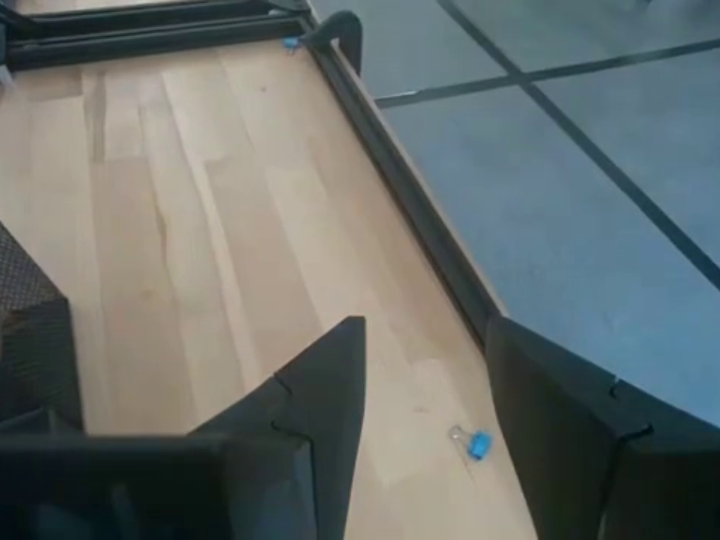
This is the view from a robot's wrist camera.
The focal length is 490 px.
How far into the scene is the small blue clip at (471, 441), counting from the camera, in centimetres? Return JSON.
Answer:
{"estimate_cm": 30.3}
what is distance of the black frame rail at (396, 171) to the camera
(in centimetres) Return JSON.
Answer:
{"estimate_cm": 43.0}
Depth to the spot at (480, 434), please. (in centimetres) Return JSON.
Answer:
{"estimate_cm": 30.6}
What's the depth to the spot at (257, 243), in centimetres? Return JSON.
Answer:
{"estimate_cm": 38.9}
